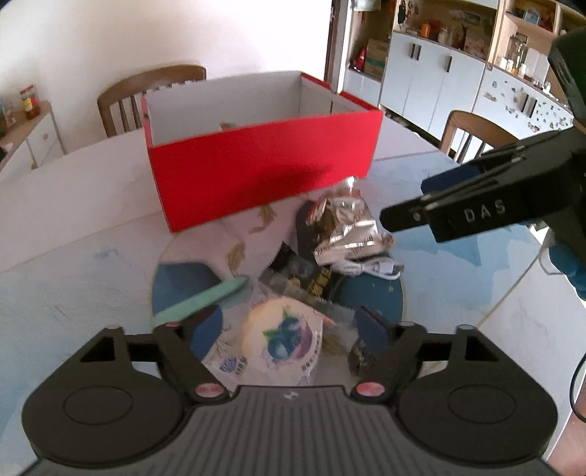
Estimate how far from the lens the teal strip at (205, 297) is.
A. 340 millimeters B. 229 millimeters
B
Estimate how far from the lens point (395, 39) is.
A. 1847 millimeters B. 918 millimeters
A
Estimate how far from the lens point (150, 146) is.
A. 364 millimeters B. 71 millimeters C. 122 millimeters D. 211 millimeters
D
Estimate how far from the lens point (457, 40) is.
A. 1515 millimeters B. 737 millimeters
A
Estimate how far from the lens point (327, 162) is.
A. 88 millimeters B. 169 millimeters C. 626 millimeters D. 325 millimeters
D
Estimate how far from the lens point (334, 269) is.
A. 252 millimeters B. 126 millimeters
A
